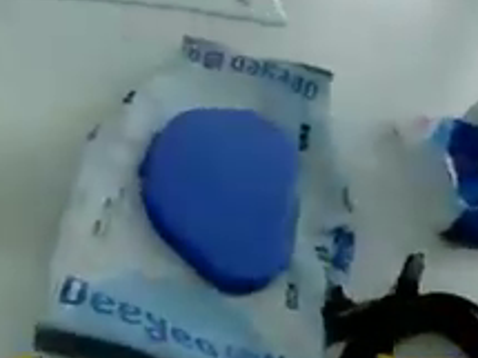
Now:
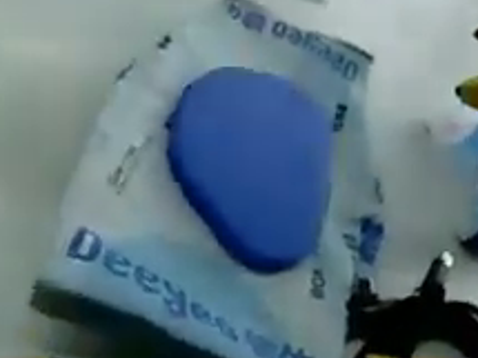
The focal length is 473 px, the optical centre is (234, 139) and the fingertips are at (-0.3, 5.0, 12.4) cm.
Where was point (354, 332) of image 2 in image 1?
[333, 335]
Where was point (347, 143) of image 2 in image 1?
[313, 160]
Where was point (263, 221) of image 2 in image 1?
[236, 246]
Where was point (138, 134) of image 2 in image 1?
[113, 186]
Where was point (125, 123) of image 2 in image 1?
[100, 178]
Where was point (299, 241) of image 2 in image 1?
[271, 259]
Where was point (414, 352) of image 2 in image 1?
[396, 346]
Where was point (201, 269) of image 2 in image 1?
[179, 298]
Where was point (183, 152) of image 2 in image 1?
[156, 195]
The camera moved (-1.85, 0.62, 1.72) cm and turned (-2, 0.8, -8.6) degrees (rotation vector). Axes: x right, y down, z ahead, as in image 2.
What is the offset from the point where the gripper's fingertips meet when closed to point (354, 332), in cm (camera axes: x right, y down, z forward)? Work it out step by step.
In image 1: (333, 335)
Lens distortion: large, but it has little effect on this depth
Without the rotation = (333, 335) rotated by (2, -0.8, 8.6) degrees = (296, 327)
Parallax in x = 296 - 354 = -58 px
Pixels from centre = 296 - 234 = 62 px
Depth = (focal length · move right - pixels from centre · move ahead) / parallax = (473 · (-1.85) - 62 · 1.72) / (-58) = (-875.05 - 106.64) / (-58) = -981.69 / (-58) = 16.9 cm
Right of the camera ≈ 4.7 cm
Down from the camera ≈ 7.5 cm
Offset = (right, down, depth) - fingertips = (4.7, 7.5, 16.9) - (-0.3, 5.0, 12.4) = (5.0, 2.5, 4.5) cm
If I closed now, would that point be between the fingertips? no
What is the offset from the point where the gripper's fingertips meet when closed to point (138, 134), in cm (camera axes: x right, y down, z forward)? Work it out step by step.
In image 1: (113, 186)
Lens distortion: too large to triangulate
Estimated depth ≈ 16.5 cm
Right of the camera = (x - centre x) · depth / focal length = (138 - 234) · 16.5 / 473 = -3.3 cm
Down from the camera = (y - centre y) · depth / focal length = (134 - 139) · 16.5 / 473 = -0.2 cm
Offset = (right, down, depth) - fingertips = (-3.3, -0.2, 16.5) - (-0.3, 5.0, 12.4) = (-3.0, -5.2, 4.1) cm
If I closed now, would that point be between the fingertips? no
